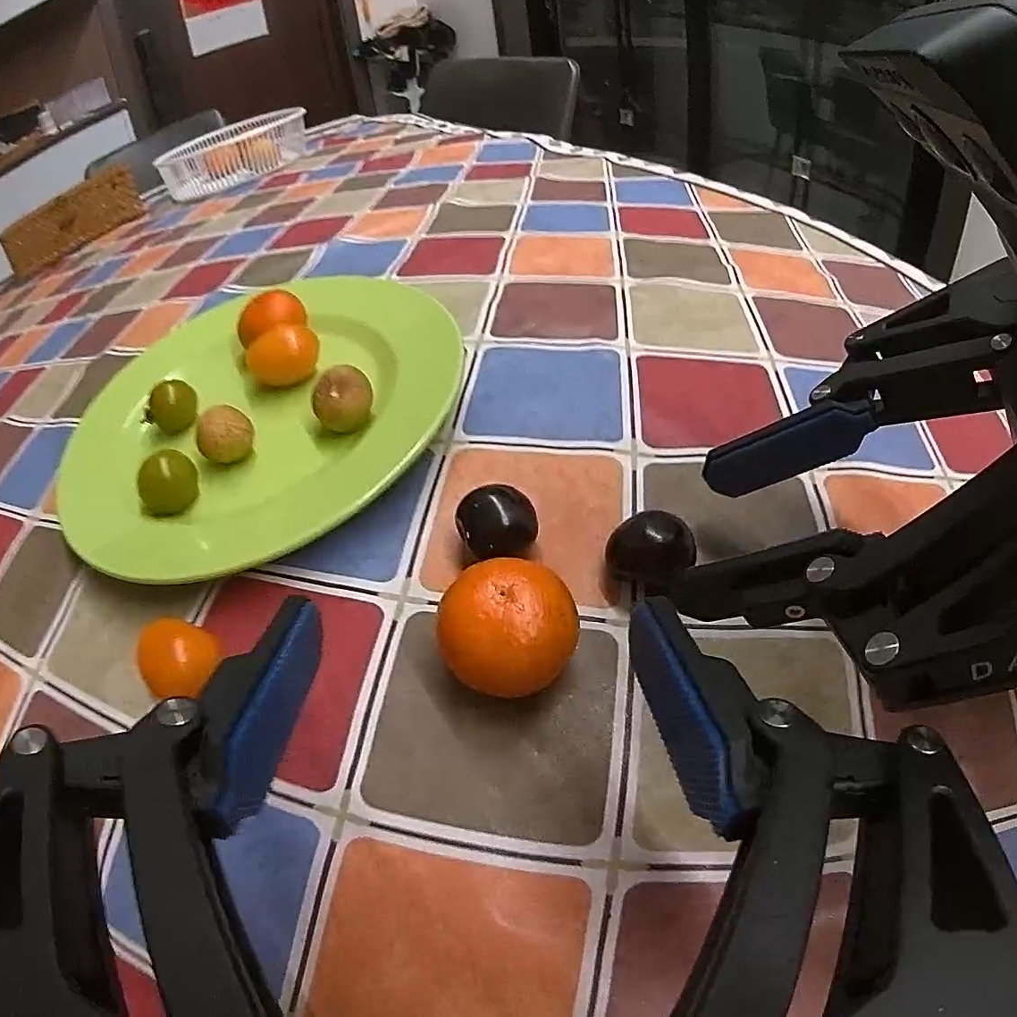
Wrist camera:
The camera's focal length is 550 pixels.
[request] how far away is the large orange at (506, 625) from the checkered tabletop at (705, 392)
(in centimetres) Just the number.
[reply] 15.9
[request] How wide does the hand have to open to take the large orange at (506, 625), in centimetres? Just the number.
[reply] 3.8
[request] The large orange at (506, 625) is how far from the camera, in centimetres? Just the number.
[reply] 13.6
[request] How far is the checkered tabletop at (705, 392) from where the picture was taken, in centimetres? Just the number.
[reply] 23.7
